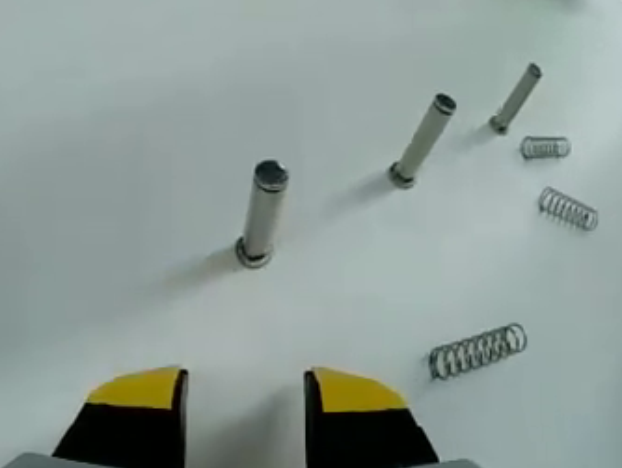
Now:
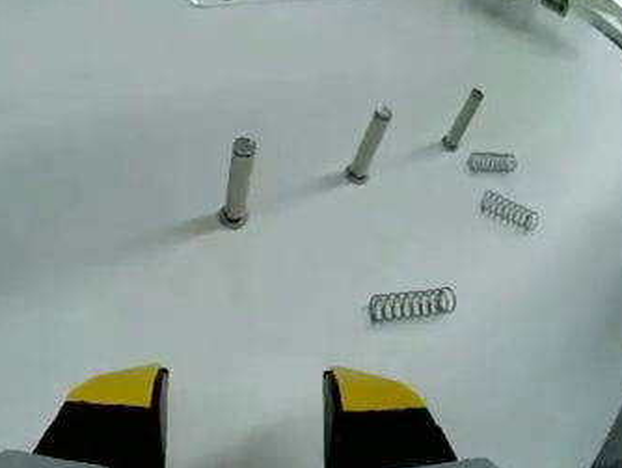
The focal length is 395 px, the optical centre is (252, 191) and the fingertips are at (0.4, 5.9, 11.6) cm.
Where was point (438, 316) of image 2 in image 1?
[506, 358]
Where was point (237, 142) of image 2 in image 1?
[261, 170]
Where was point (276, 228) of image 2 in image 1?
[310, 253]
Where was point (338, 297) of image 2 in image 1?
[386, 335]
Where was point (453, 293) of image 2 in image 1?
[523, 330]
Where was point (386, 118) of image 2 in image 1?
[448, 111]
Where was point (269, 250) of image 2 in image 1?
[303, 283]
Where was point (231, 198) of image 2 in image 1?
[252, 234]
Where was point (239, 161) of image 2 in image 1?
[264, 195]
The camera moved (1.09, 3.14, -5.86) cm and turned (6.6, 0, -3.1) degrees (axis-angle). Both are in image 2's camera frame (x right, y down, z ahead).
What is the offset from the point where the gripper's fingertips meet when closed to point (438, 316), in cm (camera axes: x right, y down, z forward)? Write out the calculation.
In image 1: (506, 358)
Lens distortion: too large to triangulate
Depth ≈ 20.4 cm
Right of the camera ≈ 10.8 cm
Down from the camera ≈ 7.3 cm
From the fingertips = (right, down, depth) - fingertips = (10.8, 7.3, 20.4) - (0.4, 5.9, 11.6) = (10.4, 1.4, 8.8) cm
Is that point where the fingertips would close? no
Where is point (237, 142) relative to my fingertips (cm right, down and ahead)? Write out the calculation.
In image 1: (261, 170)
Lens distortion: small
Corrected for the turn = (261, 170) rotated by (-6.6, 0, 3.1) degrees = (261, 216)
Shift in y = 216 - 142 = 74 px
Pixels from centre = 216 - 191 = 25 px
Depth = (focal length · move down - pixels from centre · move ahead) / shift = (395 · 3.14 - 25 · (-5.86)) / 74 = (1240.3 - (-146.5)) / 74 = 1386.8 / 74 = 18.7 cm
Right of the camera = (x - centre x) · depth / focal length = (237 - 252) · 18.7 / 395 = -0.7 cm
Down from the camera = (y - centre y) · depth / focal length = (142 - 191) · 18.7 / 395 = -2.3 cm
From the fingertips = (right, down, depth) - fingertips = (-0.7, -2.3, 18.7) - (0.4, 5.9, 11.6) = (-1.1, -8.2, 7.1) cm
Is that point where the fingertips would close? no
